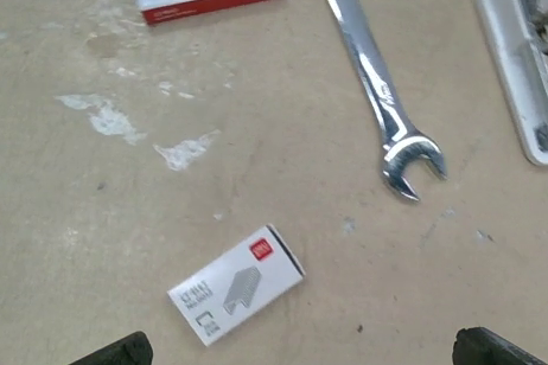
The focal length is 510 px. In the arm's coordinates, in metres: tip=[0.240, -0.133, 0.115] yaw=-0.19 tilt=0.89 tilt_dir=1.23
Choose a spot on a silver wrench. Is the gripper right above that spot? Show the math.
Silver wrench: at (408, 147)
Spot straight below the gripper: (280, 313)
Offset right in the picture ≈ 0.063 m
Offset up in the picture ≈ 0.084 m
Picture right, in the arm's axes = (cos(yaw), sin(yaw)) = (cos(-0.19), sin(-0.19)) = (0.982, -0.189)
Picture up, in the arm's axes = (-sin(yaw), cos(yaw)) = (0.189, 0.982)
Move = offset right × picture right + offset up × picture up = 0.063 × (0.982, -0.189) + 0.084 × (0.189, 0.982) = (0.078, 0.071) m
New position = tip + move = (0.240, -0.133) + (0.078, 0.071) = (0.318, -0.062) m
Length of the move = √(0.078² + 0.071²) = 0.105 m
Lined up (within 0.02 m)? 0.105 ≥ 0.02, so no
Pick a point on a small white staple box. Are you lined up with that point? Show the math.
Small white staple box: at (250, 275)
Spot straight below the gripper: (280, 313)
Offset right in the picture ≈ -0.015 m
Offset up in the picture ≈ 0.019 m
Picture right, in the arm's axes = (cos(yaw), sin(yaw)) = (cos(-0.19), sin(-0.19)) = (0.982, -0.189)
Picture up, in the arm's axes = (-sin(yaw), cos(yaw)) = (0.189, 0.982)
Move = offset right × picture right + offset up × picture up = -0.015 × (0.982, -0.189) + 0.019 × (0.189, 0.982) = (-0.011, 0.021) m
New position = tip + move = (0.240, -0.133) + (-0.011, 0.021) = (0.229, -0.112) m
Length of the move = √((-0.011)² + 0.021²) = 0.024 m
Lined up (within 0.02 m)? 0.024 ≥ 0.02, so no
